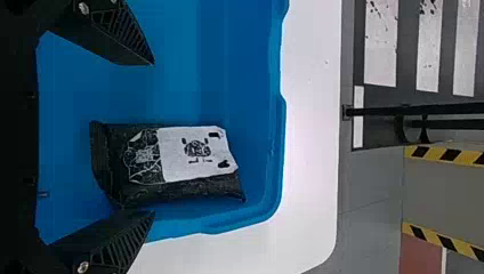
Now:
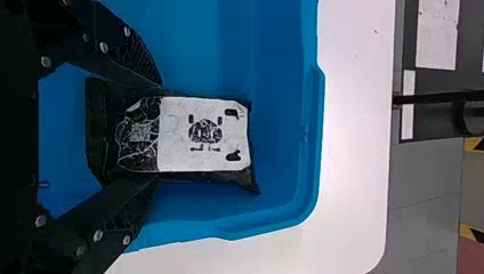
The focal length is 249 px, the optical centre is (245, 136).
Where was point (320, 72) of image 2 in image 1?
[282, 100]
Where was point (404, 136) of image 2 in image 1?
[355, 145]
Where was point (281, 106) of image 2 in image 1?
[252, 126]
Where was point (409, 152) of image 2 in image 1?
[360, 159]
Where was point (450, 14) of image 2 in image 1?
[390, 39]
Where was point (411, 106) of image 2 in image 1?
[361, 118]
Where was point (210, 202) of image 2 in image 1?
[196, 205]
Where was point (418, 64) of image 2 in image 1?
[366, 81]
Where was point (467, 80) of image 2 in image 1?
[405, 96]
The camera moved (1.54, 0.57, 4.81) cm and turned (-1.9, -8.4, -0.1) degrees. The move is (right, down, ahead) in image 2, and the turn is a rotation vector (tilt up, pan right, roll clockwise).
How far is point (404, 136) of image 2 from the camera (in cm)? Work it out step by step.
Match in image 1: (355, 145)
Lens distortion: small
Corrected for the turn = (355, 145) rotated by (1.9, 8.4, 0.1) degrees = (402, 137)
Disparity in x = 402 - 404 = -2 px, too small to triangulate
Depth: about 147.7 cm
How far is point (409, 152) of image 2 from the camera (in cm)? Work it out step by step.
Match in image 1: (360, 159)
Lens distortion: small
Corrected for the turn = (360, 159) rotated by (1.9, 8.4, 0.1) degrees = (407, 153)
Disparity in x = 407 - 409 = -2 px, too small to triangulate
Depth: about 150.3 cm
